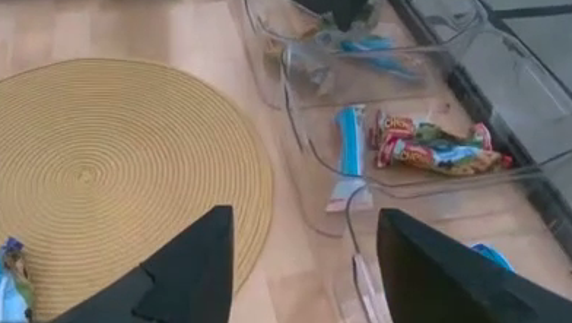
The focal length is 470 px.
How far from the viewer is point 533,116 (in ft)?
1.66

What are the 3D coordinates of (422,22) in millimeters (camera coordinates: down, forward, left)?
(-193, 665, -189)

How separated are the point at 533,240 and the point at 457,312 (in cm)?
46.2

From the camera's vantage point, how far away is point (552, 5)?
99.54 inches

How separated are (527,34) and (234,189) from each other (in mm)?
2315

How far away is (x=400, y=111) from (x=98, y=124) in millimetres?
346

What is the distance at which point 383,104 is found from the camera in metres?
0.58

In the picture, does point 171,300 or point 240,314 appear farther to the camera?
point 240,314

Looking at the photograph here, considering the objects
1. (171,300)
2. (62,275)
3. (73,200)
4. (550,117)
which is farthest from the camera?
(550,117)

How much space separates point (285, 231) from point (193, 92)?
206 millimetres

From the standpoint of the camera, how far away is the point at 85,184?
450 millimetres

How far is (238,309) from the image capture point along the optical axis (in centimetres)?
39.4

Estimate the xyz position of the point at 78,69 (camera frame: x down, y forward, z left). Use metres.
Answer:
(-0.110, 0.549, 0.249)

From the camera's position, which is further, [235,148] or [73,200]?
[235,148]

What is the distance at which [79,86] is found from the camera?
532 mm

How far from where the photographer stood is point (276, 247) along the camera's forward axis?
1.430 feet

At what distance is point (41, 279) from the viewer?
385 mm

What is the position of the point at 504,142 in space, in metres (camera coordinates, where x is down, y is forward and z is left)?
(-0.021, 0.537, -0.241)

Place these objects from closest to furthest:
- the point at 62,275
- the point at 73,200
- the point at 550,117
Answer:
the point at 62,275 → the point at 73,200 → the point at 550,117

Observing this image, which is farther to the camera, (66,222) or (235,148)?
(235,148)

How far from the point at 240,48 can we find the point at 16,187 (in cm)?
31.2

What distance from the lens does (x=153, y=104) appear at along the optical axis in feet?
1.73
